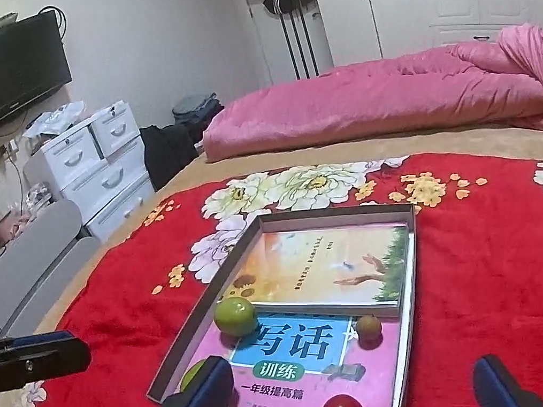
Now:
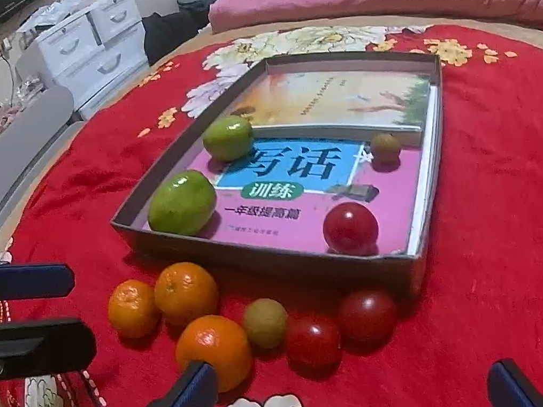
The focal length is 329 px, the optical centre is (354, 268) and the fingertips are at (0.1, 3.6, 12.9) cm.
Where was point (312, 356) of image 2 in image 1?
out of view
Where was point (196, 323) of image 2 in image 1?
out of view
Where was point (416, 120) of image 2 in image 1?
[394, 293]
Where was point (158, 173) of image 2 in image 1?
[179, 348]
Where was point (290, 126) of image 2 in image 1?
[287, 304]
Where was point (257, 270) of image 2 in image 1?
out of view
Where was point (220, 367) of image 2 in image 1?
out of view
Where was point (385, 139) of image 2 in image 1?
[367, 322]
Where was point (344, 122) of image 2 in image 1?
[332, 299]
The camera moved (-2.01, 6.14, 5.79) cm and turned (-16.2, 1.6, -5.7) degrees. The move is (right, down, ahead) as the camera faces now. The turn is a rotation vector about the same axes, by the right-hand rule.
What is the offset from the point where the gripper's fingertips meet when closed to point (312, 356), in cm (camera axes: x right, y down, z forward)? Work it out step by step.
Match in image 1: out of view, so can't triangulate
Depth ≈ 15.7 cm
Right of the camera = (x − centre x) × depth ÷ focal length = (312 − 354) × 15.7 ÷ 329 = -2.0 cm
Down from the camera = (y − centre y) × depth ÷ focal length = (356 − 268) × 15.7 ÷ 329 = 4.2 cm
Offset = (right, down, depth) − fingertips = (-2.0, 4.2, 15.7) − (0.1, 3.6, 12.9) = (-2.1, 0.6, 2.8) cm
Between the fingers? no
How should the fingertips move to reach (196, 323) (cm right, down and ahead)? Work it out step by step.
Match in image 1: out of view, so can't triangulate
Depth ≈ 15.8 cm
Right of the camera ≈ -8.4 cm
Down from the camera ≈ 2.9 cm
Offset = (right, down, depth) − fingertips = (-8.4, 2.9, 15.8) − (0.1, 3.6, 12.9) = (-8.5, -0.7, 2.9) cm
Between the fingers? no
